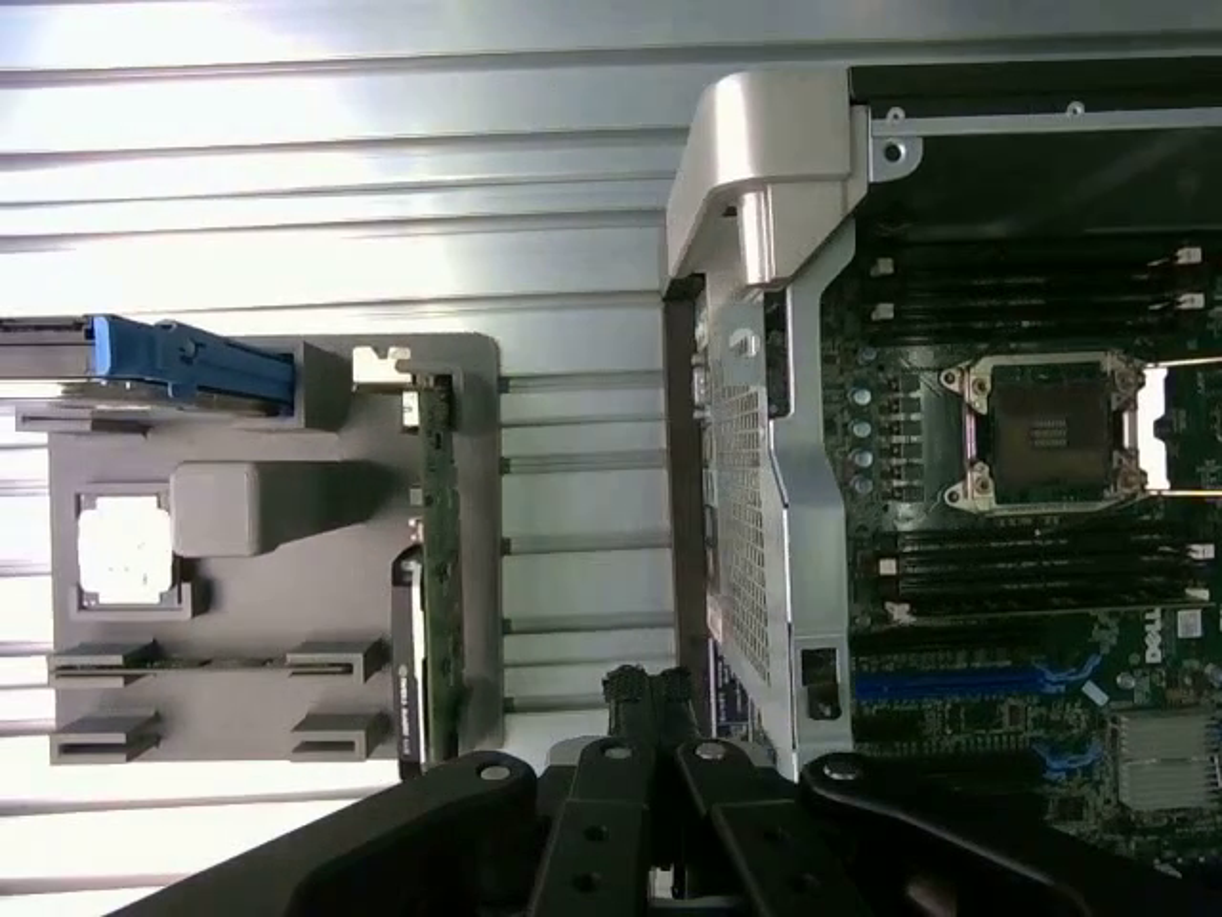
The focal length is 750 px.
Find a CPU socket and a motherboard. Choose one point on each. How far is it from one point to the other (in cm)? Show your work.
CPU socket: at (1051, 419), depth ≈ 35.6 cm
Motherboard: at (1024, 390), depth ≈ 35.5 cm
Gap in the image plane ≈ 1.9 cm
Depth gap = 35.6 − 35.5 = 0.1 cm
Total distance = √(gap in the image plane² + depth gap²) = √(1.9² + 0.1²) = 1.9 cm
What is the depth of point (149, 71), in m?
0.37
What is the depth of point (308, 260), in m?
0.37
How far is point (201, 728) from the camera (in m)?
0.37
